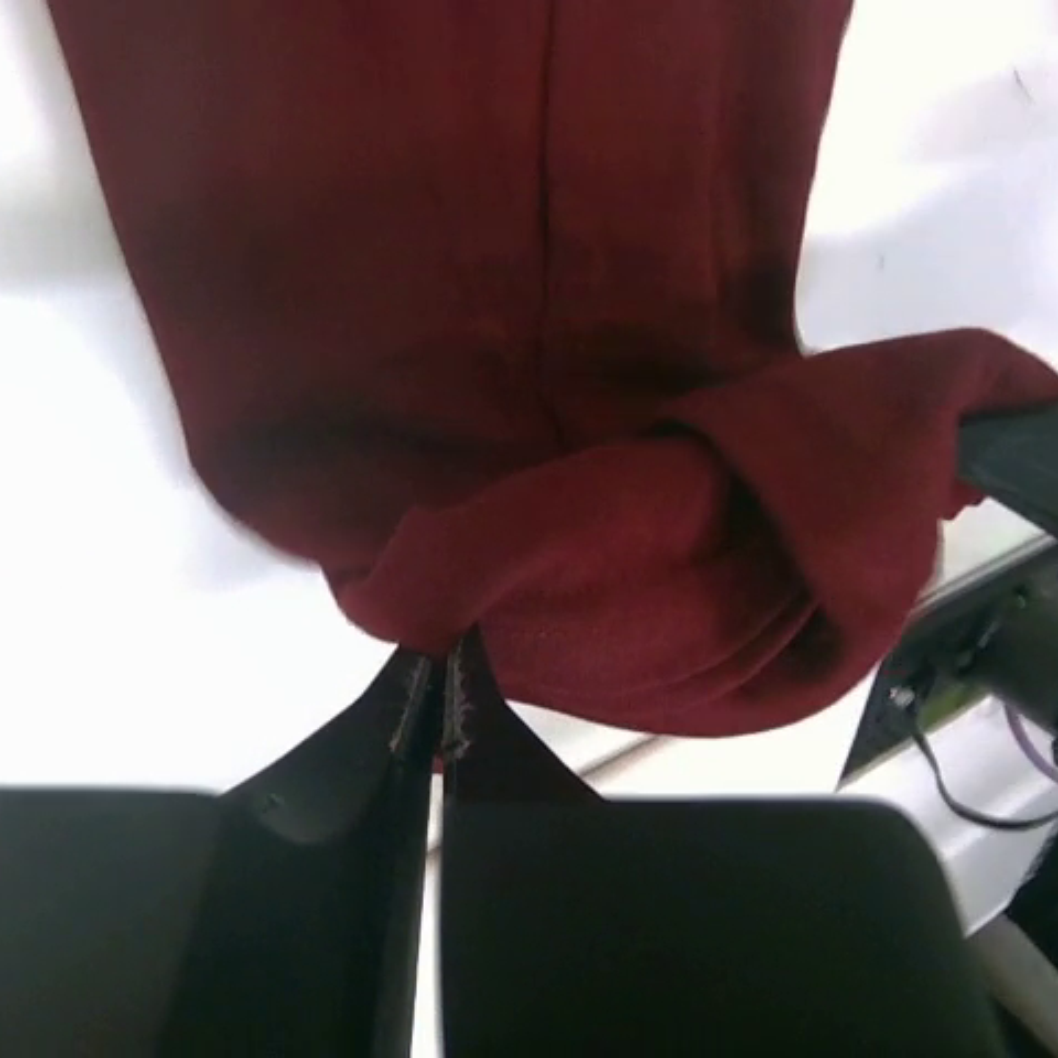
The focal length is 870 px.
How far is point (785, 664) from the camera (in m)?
0.178
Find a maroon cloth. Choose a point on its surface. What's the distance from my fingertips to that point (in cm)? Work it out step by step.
Where the fingertips would meet: at (443, 634), depth ≈ 14.9 cm
Maroon cloth: at (461, 252), depth ≈ 21.1 cm
Ahead = object depth − fingertip depth = 21.1 − 14.9 = 6.2 cm
Right of the fingertips ≈ 0.2 cm
Down from the fingertips ≈ -8.6 cm
Total distance = √(ahead² + right² + down²) = √(6.2² + 0.2² + (-8.6)²) = 10.6 cm
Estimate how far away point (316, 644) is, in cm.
25.8
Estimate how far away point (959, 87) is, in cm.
27.6
